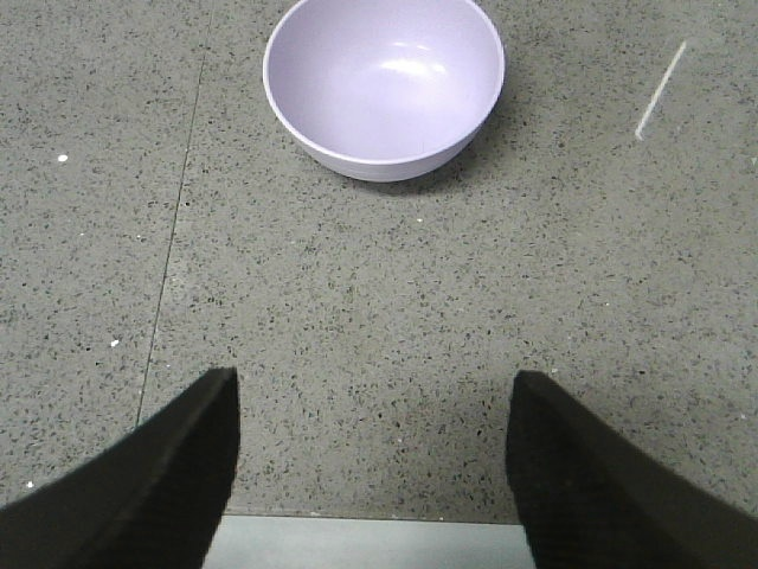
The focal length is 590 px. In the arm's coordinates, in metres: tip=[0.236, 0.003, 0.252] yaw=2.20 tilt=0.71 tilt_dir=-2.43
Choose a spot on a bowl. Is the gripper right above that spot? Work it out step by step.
Bowl: at (383, 88)
Spot straight below the gripper: (394, 448)
Offset right in the picture ≈ -0.009 m
Offset up in the picture ≈ 0.219 m
Picture right, in the arm's axes = (cos(yaw), sin(yaw)) = (cos(2.20), sin(2.20)) = (-0.589, 0.808)
Picture up, in the arm's axes = (-sin(yaw), cos(yaw)) = (-0.808, -0.589)
Move = offset right · picture right + offset up · picture up = -0.009 · (-0.589, 0.808) + 0.219 · (-0.808, -0.589) = (-0.172, -0.136) m
New position = tip + move = (0.236, 0.003) + (-0.172, -0.136) = (0.064, -0.133) m
Distance to move = √((-0.172)² + (-0.136)²) = 0.219 m
Lined up (within 0.02 m)? 0.219 ≥ 0.02, so no
